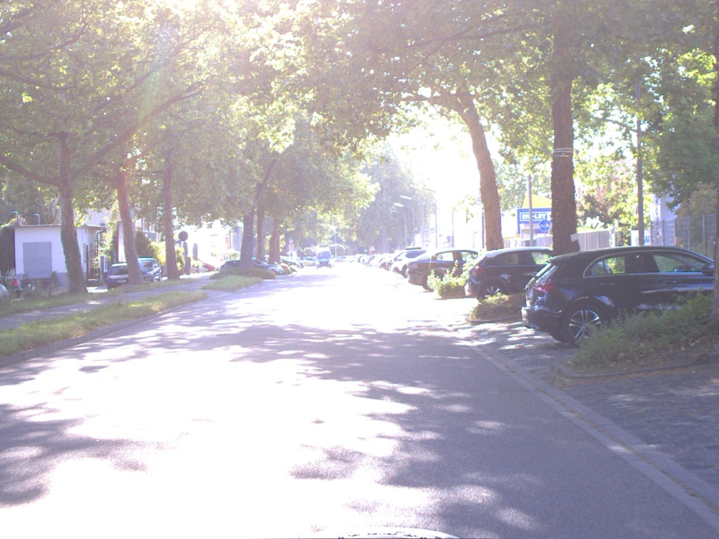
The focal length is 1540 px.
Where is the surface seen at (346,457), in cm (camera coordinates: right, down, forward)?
(-9, 134, 1104)

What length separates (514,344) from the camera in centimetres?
2317

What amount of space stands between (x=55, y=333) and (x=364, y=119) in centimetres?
1021

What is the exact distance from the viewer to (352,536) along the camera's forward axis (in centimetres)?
797

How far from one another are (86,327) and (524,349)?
439 inches

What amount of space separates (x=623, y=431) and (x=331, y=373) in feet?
21.2

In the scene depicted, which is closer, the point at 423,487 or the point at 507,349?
the point at 423,487

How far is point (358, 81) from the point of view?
34.4m

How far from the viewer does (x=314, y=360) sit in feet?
67.0

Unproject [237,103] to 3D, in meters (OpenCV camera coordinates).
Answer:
(-4.92, -6.68, 62.37)

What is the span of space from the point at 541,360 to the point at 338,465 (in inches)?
375

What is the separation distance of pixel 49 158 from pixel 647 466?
53.9m

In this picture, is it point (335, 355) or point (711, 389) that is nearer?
point (711, 389)

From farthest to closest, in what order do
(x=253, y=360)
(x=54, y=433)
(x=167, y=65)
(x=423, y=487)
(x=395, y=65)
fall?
(x=167, y=65), (x=395, y=65), (x=253, y=360), (x=54, y=433), (x=423, y=487)

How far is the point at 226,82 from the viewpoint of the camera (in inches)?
2229

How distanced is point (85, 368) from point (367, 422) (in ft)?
26.9

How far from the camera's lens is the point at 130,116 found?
67.0 metres

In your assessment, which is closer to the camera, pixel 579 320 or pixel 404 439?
pixel 404 439

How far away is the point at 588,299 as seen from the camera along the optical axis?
74.0 ft

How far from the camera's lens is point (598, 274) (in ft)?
74.2

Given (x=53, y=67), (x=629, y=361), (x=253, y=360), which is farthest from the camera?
(x=53, y=67)

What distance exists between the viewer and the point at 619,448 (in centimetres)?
1145

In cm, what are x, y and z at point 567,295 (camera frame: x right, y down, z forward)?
(306, 37, 2261)
